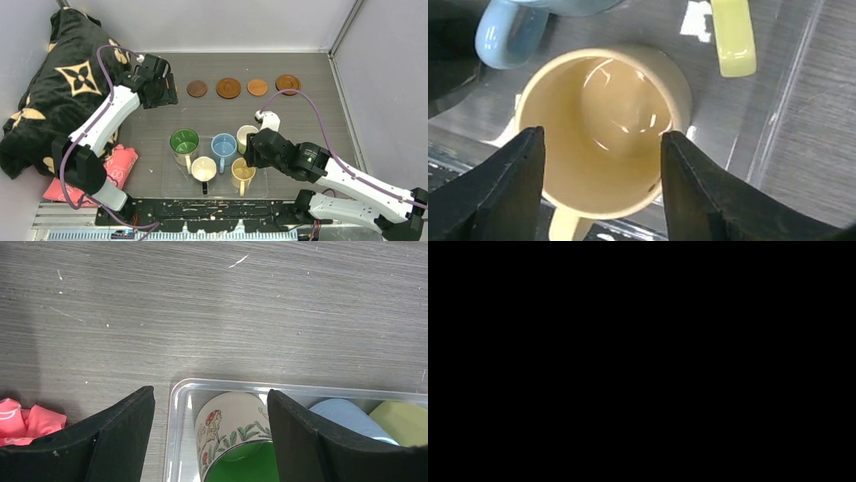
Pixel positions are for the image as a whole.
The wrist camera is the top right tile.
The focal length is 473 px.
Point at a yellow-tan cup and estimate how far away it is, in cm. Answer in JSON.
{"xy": [604, 133], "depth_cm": 30.9}
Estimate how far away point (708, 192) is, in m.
0.091
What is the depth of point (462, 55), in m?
0.278
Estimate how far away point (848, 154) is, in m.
0.282
